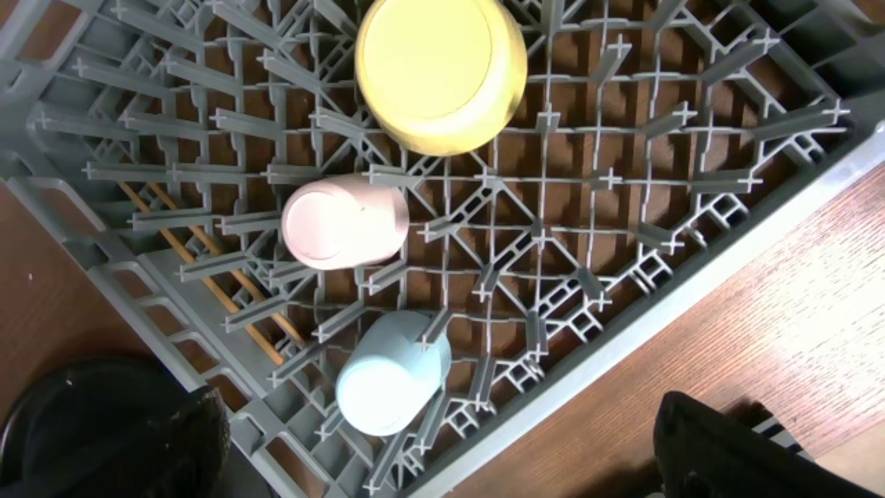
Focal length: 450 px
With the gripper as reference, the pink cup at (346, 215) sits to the left.
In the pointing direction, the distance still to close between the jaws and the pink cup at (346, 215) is 19.8cm.
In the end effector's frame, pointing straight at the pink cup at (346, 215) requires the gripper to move down.
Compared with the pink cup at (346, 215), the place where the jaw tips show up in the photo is lower.
